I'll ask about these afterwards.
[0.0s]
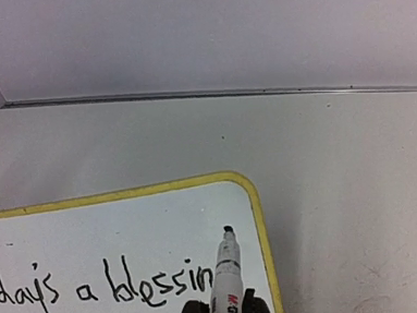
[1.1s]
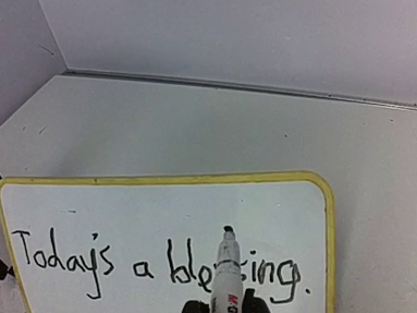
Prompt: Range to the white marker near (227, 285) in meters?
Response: 0.106m.

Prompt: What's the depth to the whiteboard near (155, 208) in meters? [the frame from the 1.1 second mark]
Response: 0.262m.

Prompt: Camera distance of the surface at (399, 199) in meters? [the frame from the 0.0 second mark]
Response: 0.409m.

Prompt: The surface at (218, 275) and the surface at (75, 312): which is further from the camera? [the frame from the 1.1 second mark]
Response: The surface at (75, 312).

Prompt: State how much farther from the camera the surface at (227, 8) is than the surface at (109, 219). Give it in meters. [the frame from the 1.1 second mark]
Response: 0.347m.

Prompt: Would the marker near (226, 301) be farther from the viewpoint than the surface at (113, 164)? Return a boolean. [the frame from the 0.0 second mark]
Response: False

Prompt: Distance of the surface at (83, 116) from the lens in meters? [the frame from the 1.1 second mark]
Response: 0.734m.

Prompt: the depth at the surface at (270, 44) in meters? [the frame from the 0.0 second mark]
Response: 0.596m.

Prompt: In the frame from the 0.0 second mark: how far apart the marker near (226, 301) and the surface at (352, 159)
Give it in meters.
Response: 0.423m.

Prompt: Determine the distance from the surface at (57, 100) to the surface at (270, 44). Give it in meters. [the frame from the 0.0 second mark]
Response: 0.512m.

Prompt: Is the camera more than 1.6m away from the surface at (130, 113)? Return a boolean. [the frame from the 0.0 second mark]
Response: False

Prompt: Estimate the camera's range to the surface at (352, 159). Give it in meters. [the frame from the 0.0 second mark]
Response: 0.471m.

